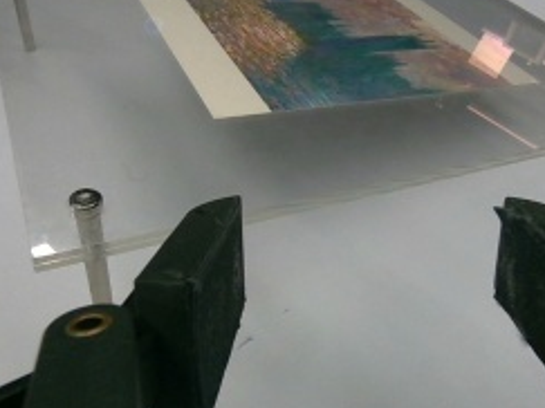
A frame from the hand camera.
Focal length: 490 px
Checking: how far is the surface at (265,346) from my camera right now? -> About 17.6 cm from the camera.
Let me know the depth of the surface at (63,310). -> Roughly 18.8 cm.
Is it the case that the surface at (227,238) lies farther from the camera than the surface at (21,306)? (Y/N) -> N
Measure the straight-line distance from the surface at (312,218) to the surface at (265,346). -> About 6.4 cm.
